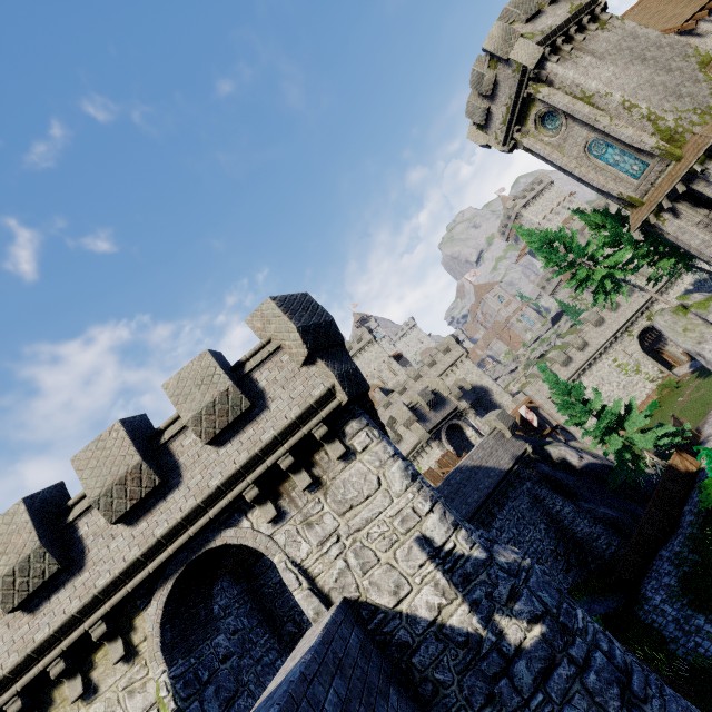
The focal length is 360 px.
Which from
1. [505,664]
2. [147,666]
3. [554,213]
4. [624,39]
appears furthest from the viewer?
[554,213]

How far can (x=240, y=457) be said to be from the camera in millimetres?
7980

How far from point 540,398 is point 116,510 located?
44.9 metres

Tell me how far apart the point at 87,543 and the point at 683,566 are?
24731 millimetres

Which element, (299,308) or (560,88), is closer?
(299,308)

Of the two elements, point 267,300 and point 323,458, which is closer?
point 323,458

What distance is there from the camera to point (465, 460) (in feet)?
80.9

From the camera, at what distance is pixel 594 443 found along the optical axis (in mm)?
25250

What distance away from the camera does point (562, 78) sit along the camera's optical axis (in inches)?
852

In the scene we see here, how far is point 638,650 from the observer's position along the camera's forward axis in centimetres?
1603

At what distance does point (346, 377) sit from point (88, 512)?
6565mm

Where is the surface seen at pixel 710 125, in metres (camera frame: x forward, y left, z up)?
(18.47, -18.38, 11.98)

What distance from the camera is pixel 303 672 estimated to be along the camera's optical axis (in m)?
4.26

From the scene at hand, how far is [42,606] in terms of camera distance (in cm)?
748

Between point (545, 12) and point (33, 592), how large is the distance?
35.7m

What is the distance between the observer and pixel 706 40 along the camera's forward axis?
2055 centimetres

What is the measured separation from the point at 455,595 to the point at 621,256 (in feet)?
102

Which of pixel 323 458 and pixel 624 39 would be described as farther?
pixel 624 39

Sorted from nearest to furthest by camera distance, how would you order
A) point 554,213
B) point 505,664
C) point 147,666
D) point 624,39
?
1. point 505,664
2. point 147,666
3. point 624,39
4. point 554,213

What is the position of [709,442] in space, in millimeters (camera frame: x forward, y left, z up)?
(21844, -21673, -5290)

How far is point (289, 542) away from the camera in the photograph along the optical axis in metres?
7.68

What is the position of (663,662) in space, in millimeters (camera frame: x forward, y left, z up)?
(14609, -12623, -12578)

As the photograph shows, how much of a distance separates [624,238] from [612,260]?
3.58m
